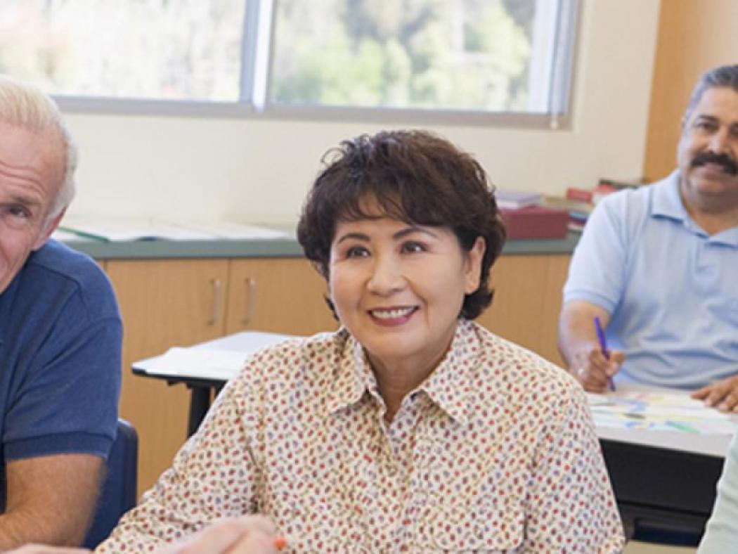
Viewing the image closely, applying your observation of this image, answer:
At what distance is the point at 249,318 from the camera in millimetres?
6388

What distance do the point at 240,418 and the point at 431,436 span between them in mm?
297

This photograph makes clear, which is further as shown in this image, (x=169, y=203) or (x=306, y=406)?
(x=169, y=203)

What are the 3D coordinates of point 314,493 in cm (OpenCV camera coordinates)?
(-8, 32, 300)

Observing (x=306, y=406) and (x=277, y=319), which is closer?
(x=306, y=406)

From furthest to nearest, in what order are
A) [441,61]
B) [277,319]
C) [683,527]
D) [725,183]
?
[441,61]
[277,319]
[725,183]
[683,527]

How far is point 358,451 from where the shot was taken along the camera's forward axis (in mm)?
3036

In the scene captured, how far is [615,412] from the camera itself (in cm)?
428

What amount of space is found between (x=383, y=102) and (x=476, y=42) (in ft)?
1.75

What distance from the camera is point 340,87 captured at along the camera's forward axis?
23.9ft

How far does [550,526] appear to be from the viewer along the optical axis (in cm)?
290

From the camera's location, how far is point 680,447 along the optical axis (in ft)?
12.8

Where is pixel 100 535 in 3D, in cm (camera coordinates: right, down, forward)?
(-43, 42, 324)

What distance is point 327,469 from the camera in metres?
3.02

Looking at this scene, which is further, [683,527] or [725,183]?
[725,183]

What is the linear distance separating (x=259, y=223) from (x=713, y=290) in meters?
2.11

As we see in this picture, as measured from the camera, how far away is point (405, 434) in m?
3.05

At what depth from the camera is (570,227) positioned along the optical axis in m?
7.53

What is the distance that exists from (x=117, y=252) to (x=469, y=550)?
10.2 ft

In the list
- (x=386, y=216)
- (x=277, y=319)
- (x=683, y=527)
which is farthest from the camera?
(x=277, y=319)

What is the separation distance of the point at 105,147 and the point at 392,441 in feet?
11.7

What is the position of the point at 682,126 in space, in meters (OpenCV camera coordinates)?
(0.87, -0.42, 5.57)

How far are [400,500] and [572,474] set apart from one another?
0.85 ft
